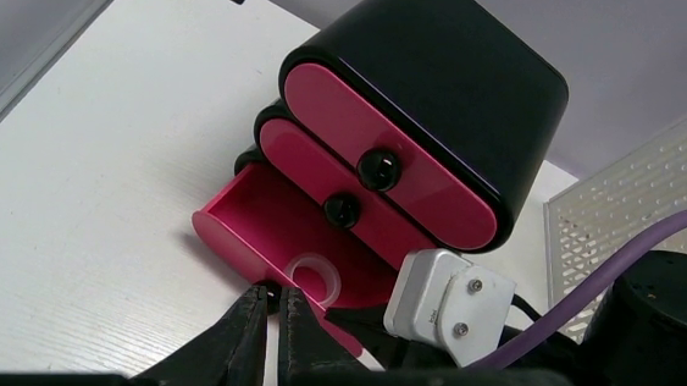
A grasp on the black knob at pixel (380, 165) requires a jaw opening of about 0.028 m.
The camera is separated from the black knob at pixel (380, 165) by 0.315 m.
